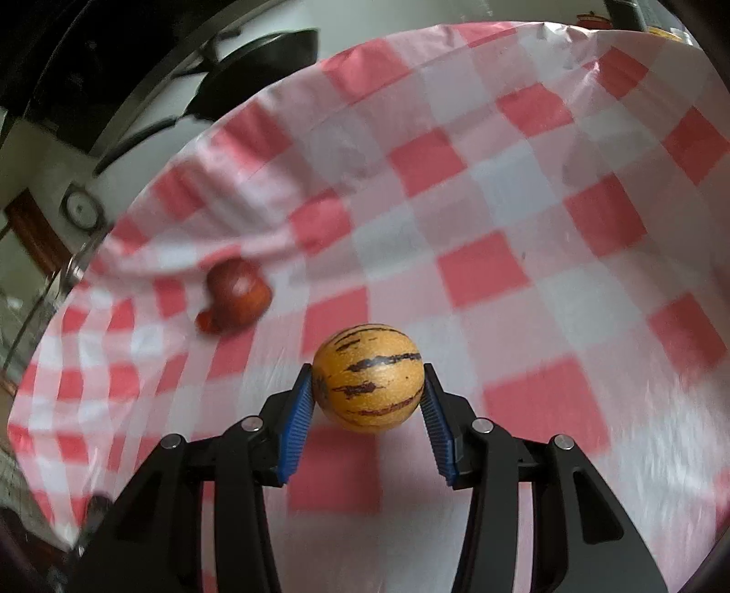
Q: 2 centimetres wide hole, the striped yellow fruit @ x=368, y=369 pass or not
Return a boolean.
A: False
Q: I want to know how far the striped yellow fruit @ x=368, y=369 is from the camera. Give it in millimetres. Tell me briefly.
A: Measured from the camera, the striped yellow fruit @ x=368, y=369 is 92 millimetres away.
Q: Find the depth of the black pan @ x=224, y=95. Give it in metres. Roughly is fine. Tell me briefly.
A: From the viewpoint of this photo, the black pan @ x=224, y=95 is 0.33 metres away.
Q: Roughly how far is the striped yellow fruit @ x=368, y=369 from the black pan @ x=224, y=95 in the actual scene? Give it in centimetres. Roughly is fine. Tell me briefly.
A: The distance separating the striped yellow fruit @ x=368, y=369 and the black pan @ x=224, y=95 is roughly 50 centimetres.
